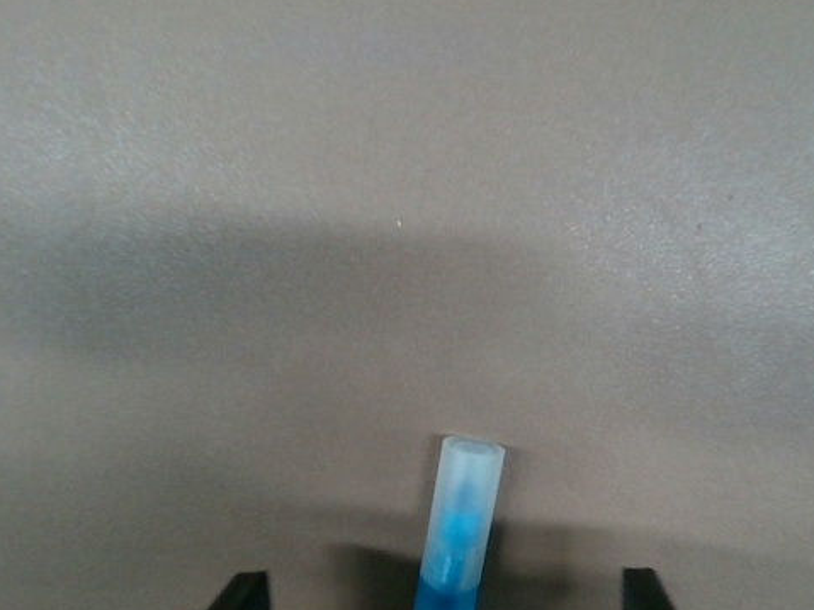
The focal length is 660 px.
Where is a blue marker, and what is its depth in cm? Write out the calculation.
Location: (449, 602)
Endpoints: (416, 593), (476, 604)
Size in the image = √((476 − 416)² + (604 − 593)²) = 61 px
Real size ≈ 1.5 cm
Distance from the camera = focal length × real size / size in the image = 660 × 1.5 / 61 = 16.2 cm
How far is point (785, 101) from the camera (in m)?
0.153
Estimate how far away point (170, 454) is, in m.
0.165
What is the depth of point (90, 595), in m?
0.170
